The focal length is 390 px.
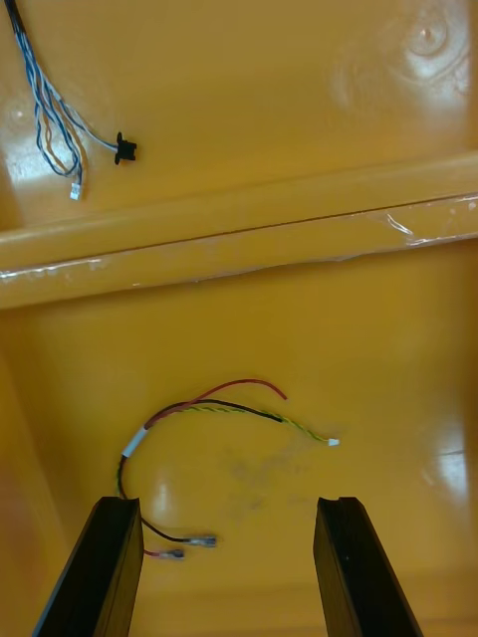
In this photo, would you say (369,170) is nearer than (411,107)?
Yes

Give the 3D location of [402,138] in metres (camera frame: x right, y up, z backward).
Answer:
(0.087, 0.091, -0.197)

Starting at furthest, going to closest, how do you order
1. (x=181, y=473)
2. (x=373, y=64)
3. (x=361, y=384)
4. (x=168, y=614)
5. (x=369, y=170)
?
(x=168, y=614) → (x=181, y=473) → (x=361, y=384) → (x=373, y=64) → (x=369, y=170)

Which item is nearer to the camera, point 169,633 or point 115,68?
point 115,68

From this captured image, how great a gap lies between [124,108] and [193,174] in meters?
0.047

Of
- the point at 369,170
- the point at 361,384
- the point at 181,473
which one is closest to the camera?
the point at 369,170

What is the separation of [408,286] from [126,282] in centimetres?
15.1

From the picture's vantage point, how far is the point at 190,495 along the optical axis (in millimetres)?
256

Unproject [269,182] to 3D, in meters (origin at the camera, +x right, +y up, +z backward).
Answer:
(0.020, 0.071, -0.205)

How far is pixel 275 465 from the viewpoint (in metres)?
0.247

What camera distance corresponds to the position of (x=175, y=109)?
19.9 cm

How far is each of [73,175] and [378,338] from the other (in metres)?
0.191

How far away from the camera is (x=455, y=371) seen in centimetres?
22.6

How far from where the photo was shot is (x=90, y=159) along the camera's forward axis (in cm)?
20.7

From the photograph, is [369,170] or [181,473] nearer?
[369,170]

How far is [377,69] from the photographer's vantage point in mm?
190

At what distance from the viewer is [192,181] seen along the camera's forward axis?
0.679 ft

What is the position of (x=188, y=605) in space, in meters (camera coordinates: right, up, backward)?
(-0.030, -0.207, -0.280)

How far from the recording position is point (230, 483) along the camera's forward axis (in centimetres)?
25.2

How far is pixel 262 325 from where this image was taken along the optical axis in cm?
22.5

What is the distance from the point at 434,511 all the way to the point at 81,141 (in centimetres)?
30.5

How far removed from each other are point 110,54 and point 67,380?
0.181 m

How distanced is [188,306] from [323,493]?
148mm
